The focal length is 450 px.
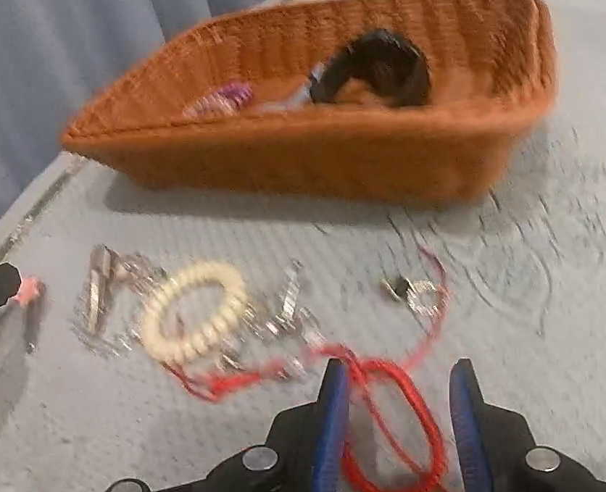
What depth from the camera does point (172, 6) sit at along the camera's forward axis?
709mm

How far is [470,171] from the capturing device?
0.170 meters

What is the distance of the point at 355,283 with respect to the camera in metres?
0.185

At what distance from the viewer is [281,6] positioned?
1.061ft

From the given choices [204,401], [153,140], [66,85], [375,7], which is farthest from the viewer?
[66,85]

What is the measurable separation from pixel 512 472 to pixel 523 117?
11.7 centimetres

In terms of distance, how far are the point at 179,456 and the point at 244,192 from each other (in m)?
0.151

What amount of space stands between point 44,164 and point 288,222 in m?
0.527

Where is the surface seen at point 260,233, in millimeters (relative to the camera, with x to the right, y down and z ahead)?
(-22, -6, 227)

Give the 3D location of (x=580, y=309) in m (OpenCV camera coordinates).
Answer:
(0.103, 0.024, 0.143)

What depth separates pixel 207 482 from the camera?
72 millimetres

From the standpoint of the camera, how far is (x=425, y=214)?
0.203 metres

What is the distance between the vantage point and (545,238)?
0.565 feet

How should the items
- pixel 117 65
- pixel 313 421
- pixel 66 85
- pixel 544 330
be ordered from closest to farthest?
pixel 313 421 → pixel 544 330 → pixel 66 85 → pixel 117 65

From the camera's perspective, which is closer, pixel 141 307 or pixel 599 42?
pixel 141 307

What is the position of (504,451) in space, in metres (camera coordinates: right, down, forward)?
(0.038, 0.041, 0.075)

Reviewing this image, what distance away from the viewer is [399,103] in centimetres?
21.1

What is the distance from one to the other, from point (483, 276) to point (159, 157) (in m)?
0.178

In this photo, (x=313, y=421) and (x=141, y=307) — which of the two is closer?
(x=313, y=421)

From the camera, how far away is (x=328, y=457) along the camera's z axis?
8.1 centimetres

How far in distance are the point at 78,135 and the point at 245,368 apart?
0.181 metres

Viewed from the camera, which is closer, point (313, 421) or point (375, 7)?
point (313, 421)

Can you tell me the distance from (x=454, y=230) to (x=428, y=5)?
0.182 m
